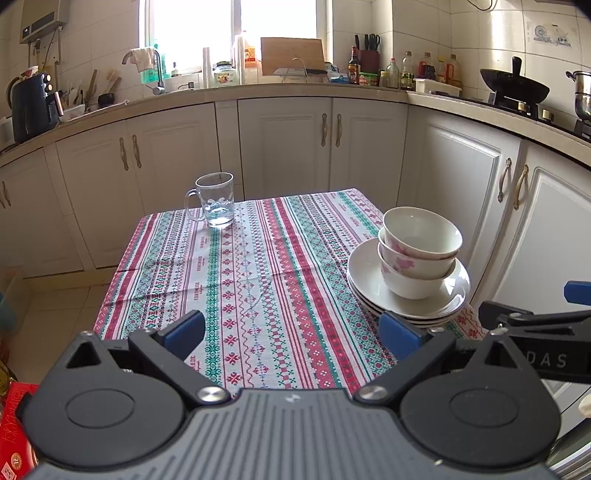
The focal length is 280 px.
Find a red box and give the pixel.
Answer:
[13,428]

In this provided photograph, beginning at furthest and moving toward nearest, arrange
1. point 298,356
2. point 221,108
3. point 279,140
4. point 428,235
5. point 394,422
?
1. point 279,140
2. point 221,108
3. point 428,235
4. point 298,356
5. point 394,422

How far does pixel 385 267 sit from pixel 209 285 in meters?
0.260

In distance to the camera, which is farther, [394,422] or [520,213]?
[520,213]

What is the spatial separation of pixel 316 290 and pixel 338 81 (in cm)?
133.3

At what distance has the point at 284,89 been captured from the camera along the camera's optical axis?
91.0 centimetres

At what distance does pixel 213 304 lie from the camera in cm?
38.1

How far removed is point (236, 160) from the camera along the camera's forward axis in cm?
106.5

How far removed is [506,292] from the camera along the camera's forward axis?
2.304ft

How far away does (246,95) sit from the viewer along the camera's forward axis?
89.5cm

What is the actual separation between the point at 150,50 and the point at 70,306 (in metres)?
1.355

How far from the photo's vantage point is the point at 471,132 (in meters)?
0.733

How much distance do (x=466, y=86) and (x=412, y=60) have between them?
0.350 meters

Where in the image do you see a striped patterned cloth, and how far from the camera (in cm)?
(259, 266), 45.3 cm

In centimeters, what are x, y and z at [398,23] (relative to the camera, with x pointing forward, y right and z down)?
(101.9, 56.7, -120.6)

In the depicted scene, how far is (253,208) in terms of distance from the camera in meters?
0.633

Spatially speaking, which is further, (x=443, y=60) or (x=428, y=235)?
(x=443, y=60)

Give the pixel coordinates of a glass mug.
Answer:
(214,201)

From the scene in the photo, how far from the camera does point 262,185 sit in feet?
3.780

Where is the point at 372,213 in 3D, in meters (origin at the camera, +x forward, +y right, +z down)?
(0.591, 0.178, -0.077)
